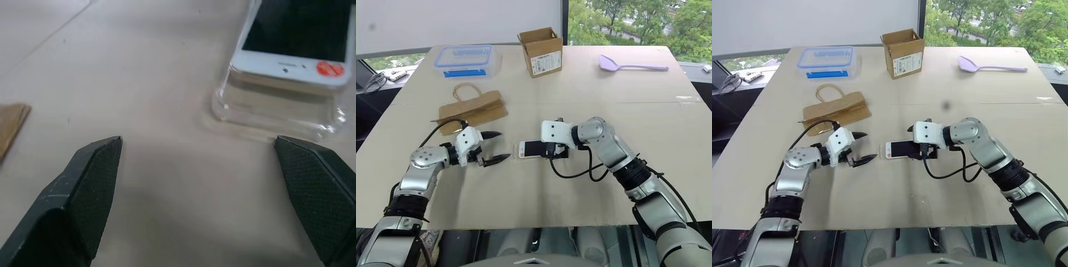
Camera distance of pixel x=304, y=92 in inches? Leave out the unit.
4.2

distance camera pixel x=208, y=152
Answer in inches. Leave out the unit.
4.0

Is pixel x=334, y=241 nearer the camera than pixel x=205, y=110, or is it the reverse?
pixel x=334, y=241

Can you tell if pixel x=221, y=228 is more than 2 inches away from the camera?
yes

